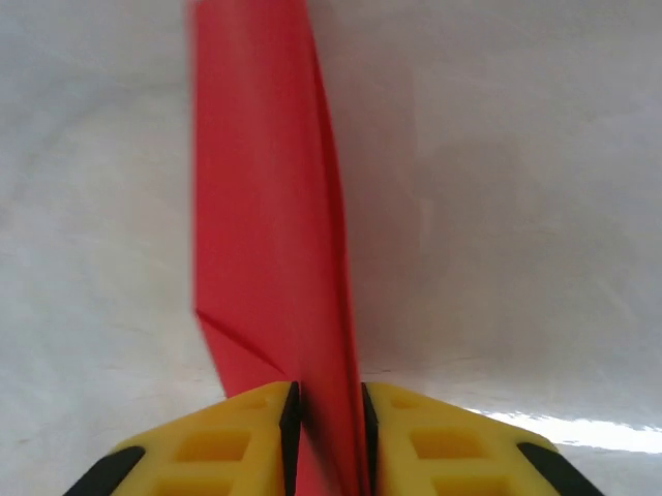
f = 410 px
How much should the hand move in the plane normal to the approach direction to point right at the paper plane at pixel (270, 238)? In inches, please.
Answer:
0.7 in left and 0.8 in up
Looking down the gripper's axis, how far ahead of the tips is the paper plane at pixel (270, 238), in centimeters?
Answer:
roughly 4.6 cm
